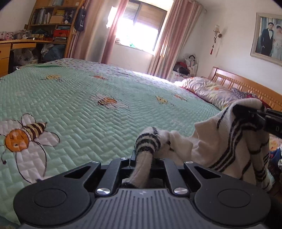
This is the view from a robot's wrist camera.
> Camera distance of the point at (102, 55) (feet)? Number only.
6.9
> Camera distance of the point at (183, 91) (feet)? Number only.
4.7
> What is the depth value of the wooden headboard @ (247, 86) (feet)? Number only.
4.2
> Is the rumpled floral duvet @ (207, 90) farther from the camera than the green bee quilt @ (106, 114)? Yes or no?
Yes
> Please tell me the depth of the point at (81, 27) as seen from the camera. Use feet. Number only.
5.4
